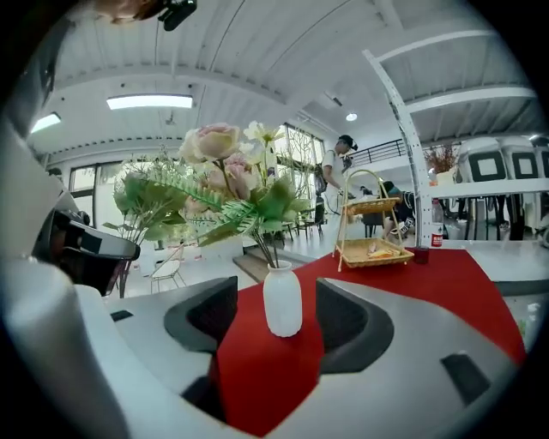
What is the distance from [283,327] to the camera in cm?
16.6

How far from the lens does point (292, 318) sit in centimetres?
16.7

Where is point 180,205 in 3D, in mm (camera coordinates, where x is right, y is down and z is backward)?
(-147, -16, -177)

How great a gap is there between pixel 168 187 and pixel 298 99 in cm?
234.1

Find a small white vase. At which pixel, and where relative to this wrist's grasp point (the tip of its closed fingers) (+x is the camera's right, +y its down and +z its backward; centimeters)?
(282,301), offset (1.9, 7.1, -6.0)

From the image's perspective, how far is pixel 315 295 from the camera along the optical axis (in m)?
0.278

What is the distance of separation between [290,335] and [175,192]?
29.1cm

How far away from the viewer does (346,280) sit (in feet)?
1.022

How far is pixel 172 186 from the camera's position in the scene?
159 millimetres

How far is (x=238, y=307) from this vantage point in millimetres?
254

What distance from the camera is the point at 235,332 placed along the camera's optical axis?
179 mm

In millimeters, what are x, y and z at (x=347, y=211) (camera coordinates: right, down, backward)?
(249, -15, -405)

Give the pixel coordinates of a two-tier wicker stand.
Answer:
[371,231]

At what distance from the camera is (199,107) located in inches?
65.26
